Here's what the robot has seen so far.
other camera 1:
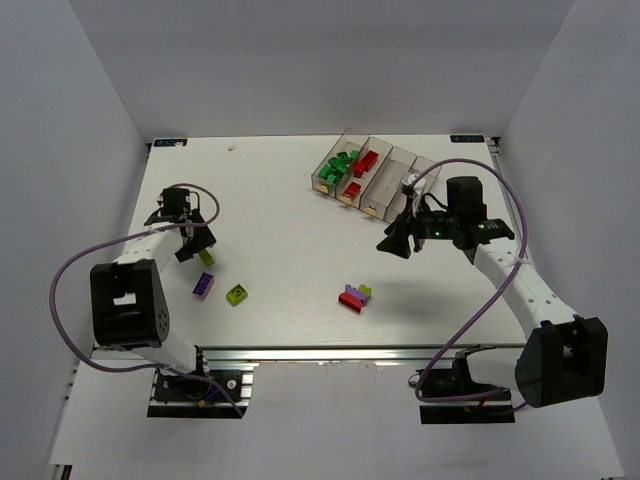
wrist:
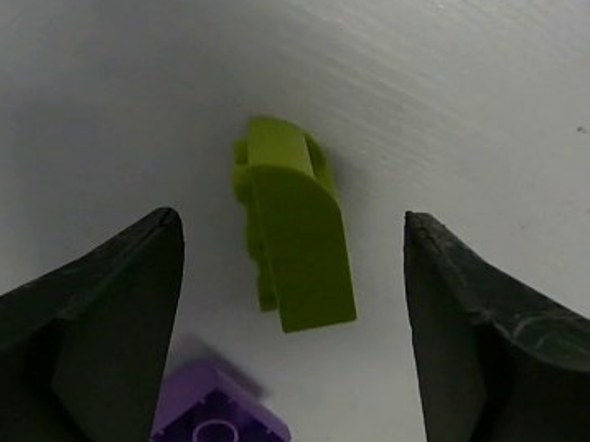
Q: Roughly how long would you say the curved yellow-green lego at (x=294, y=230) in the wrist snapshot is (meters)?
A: My estimate is 0.055 m.
